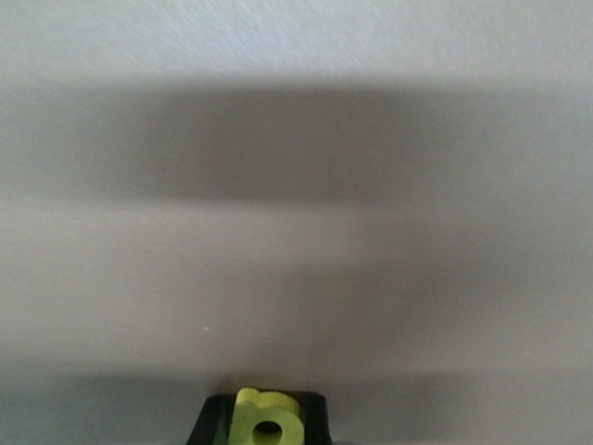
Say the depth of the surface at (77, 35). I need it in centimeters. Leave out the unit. 11.9
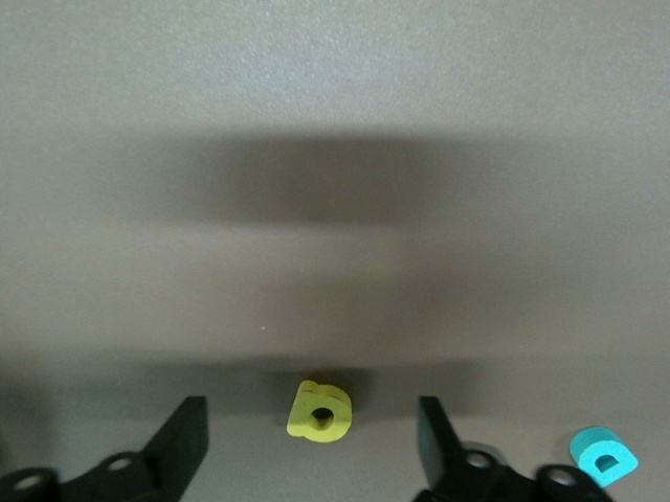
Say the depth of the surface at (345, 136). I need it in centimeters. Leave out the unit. 13.6
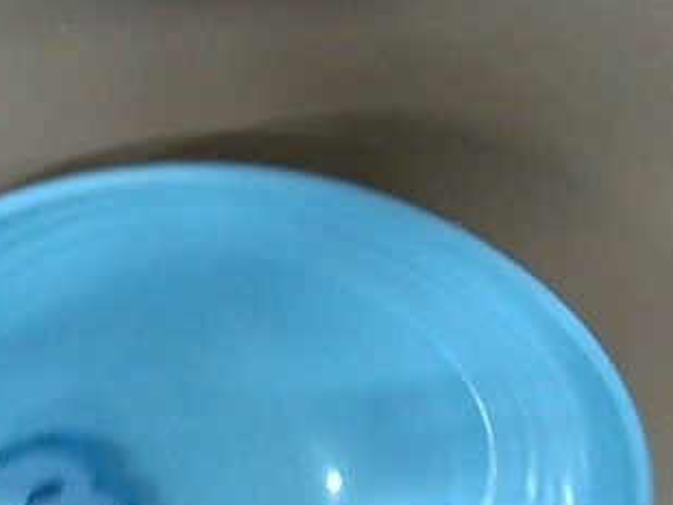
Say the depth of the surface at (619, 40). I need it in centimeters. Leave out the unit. 16.4
